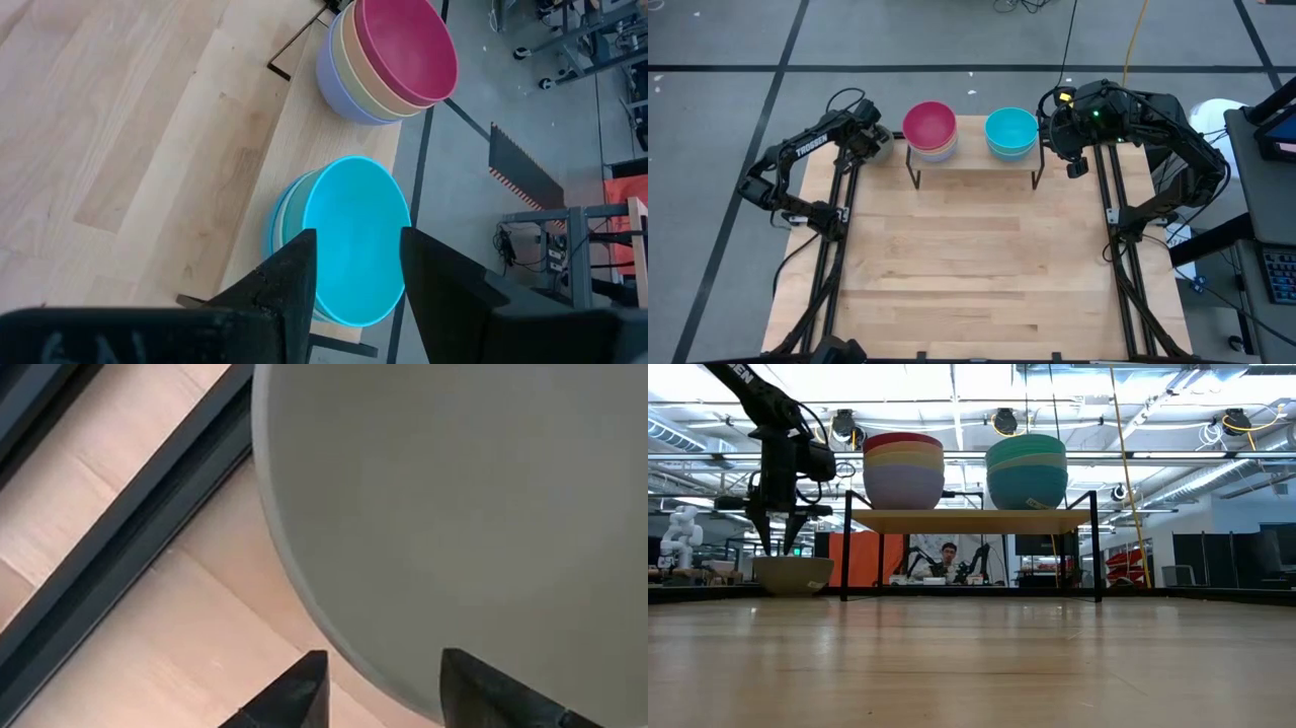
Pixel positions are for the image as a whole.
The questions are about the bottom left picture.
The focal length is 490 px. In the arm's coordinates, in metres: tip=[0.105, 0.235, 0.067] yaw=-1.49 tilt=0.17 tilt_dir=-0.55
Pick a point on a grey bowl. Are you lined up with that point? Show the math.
Grey bowl: pixel (535, 513)
Spot straight below the gripper: (382, 665)
Error right in the image: about 0.058 m
Error up in the image: about 0.033 m
Image right, in the arm's axes = (cos(yaw), sin(yaw)) = (cos(-1.49), sin(-1.49)) = (0.081, -0.997)
Image up, in the arm's axes = (-sin(yaw), cos(yaw)) = (0.997, 0.081)
Move = error right * image right + error up * image up = 0.058 * (0.081, -0.997) + 0.033 * (0.997, 0.081) = (0.038, -0.055) m
Goal = tip + move = (0.105, 0.235) + (0.038, -0.055) = (0.143, 0.180) m
Distance to move = sqrt(0.038^2 + (-0.055)^2) = 0.067 m
Lined up (within 0.02 m)? 0.067 >= 0.02, so no
